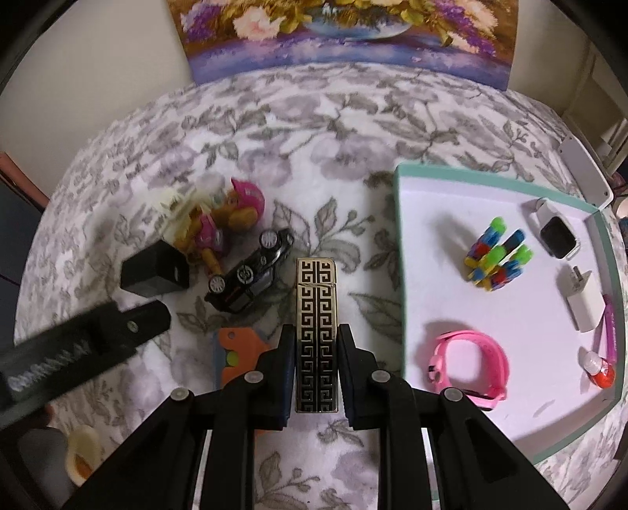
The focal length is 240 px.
<question>At what distance from the camera does the surface at [165, 275] appear? Measure in centimetres. Roughly is fine. Format: JSON</question>
<answer>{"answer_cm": 15}</answer>
<question>Which is closest to the camera between the surface at [449, 384] and the surface at [188, 255]? Format: JSON</question>
<answer>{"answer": "surface at [449, 384]"}</answer>
<question>So how far away from us is the surface at [240, 235] in this picture? Measure in centimetres. Roughly is fine. Format: JSON</question>
<answer>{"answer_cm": 19}</answer>
